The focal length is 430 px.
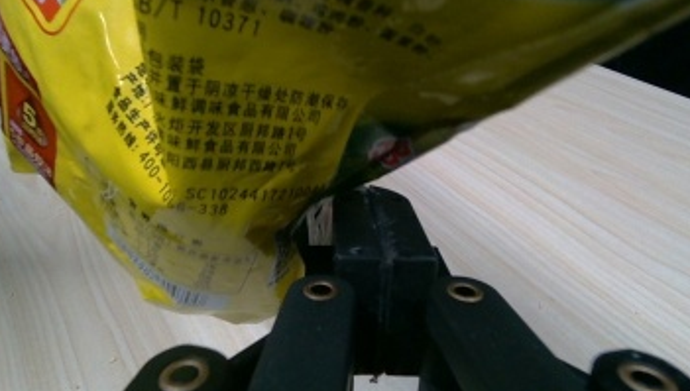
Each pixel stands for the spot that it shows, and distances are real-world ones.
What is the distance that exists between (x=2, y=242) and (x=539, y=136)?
411 mm

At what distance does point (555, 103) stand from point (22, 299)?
17.68 inches

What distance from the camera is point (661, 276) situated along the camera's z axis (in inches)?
10.47

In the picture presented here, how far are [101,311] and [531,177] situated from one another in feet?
1.003

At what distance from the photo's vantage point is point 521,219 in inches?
11.74

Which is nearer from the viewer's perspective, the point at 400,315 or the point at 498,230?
the point at 400,315

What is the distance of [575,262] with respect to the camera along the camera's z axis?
27.2 cm

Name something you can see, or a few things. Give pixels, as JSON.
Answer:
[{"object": "pouch", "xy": [232, 101]}]

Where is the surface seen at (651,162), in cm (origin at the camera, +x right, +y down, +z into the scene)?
(24.3, -2.7, 34.9)

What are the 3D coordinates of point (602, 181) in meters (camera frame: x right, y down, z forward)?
(0.193, -0.010, 0.329)

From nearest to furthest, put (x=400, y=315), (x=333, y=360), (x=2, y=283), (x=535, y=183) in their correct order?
(x=333, y=360) → (x=400, y=315) → (x=2, y=283) → (x=535, y=183)

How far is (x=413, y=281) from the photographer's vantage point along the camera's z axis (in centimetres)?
7.6

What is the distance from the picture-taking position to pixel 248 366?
0.063 meters

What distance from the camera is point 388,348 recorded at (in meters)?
0.078

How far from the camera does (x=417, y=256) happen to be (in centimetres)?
7.6

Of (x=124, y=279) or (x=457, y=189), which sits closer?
(x=124, y=279)

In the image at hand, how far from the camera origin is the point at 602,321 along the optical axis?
0.794 ft
